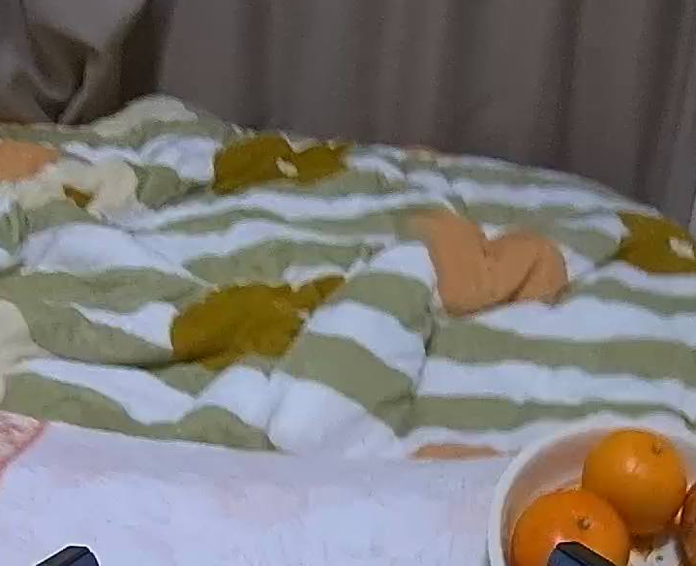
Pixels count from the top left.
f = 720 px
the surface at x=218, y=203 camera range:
1069 mm
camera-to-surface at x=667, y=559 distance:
343 mm
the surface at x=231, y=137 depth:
1254 mm
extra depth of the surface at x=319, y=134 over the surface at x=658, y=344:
627 mm
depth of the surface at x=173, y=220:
1014 mm
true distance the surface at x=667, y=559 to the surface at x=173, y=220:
827 mm
